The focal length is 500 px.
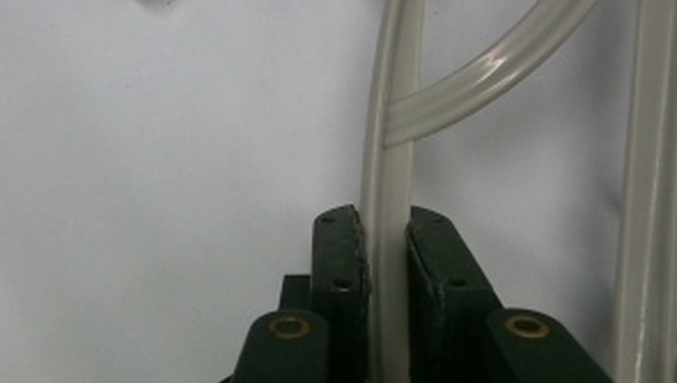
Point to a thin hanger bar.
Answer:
(391, 150)

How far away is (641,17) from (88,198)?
0.123 metres

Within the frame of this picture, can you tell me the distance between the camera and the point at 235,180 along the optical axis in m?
0.120

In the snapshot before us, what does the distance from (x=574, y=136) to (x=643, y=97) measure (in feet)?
0.107

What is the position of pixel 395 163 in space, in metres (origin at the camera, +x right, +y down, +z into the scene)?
(0.010, -0.005, 0.091)

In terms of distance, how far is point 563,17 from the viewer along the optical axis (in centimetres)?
9.0

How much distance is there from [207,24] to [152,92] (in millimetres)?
23

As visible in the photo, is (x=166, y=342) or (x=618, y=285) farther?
(x=166, y=342)

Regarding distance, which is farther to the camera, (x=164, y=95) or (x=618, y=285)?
(x=164, y=95)

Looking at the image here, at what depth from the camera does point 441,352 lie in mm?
73

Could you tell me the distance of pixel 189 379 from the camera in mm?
107

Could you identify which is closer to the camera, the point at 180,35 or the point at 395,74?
the point at 395,74

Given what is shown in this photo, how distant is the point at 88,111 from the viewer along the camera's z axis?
128 mm

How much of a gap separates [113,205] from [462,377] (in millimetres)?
90

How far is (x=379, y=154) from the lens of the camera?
0.091 metres

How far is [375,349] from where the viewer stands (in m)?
0.085

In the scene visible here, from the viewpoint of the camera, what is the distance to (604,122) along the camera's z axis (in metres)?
0.118

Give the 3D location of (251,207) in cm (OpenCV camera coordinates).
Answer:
(-2.0, 0.4, 11.8)
